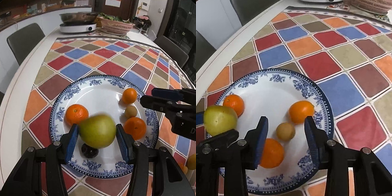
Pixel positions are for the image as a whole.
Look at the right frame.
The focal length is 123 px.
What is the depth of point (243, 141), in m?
0.076
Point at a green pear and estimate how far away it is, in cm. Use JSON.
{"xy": [220, 121], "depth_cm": 12.8}
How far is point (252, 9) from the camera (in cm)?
59.7
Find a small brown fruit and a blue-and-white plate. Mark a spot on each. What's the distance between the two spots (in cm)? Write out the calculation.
Small brown fruit: pixel (285, 131), depth ~ 15.2 cm
Blue-and-white plate: pixel (264, 89), depth ~ 22.2 cm
Gap in the image plane ~ 6.6 cm
Depth gap = 22.2 - 15.2 = 7.0 cm
Total distance = sqrt(gap in the image plane**2 + depth gap**2) = sqrt(6.6**2 + 7.0**2) = 9.6 cm
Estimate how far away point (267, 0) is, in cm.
63.4
